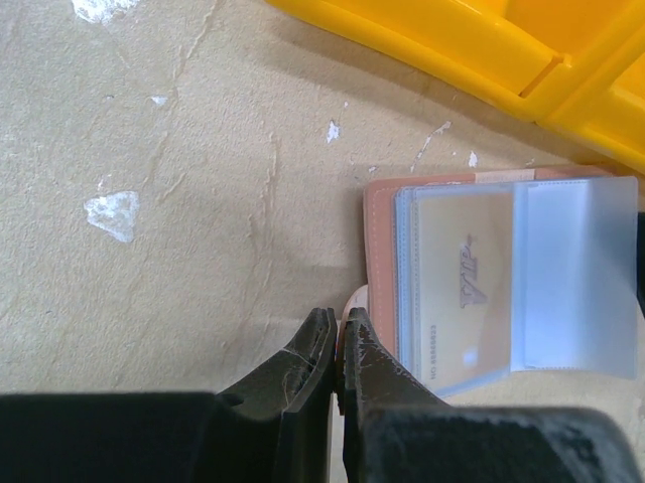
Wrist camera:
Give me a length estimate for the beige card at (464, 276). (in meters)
0.087 meters
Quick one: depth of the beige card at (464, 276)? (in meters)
0.197 meters
